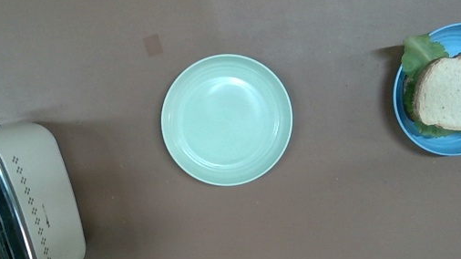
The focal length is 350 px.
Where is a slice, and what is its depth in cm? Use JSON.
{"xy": [448, 101], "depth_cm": 49.8}
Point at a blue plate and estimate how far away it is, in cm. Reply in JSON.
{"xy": [460, 37], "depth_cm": 53.0}
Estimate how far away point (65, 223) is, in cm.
50.2
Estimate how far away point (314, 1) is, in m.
0.532
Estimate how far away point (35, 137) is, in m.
0.494
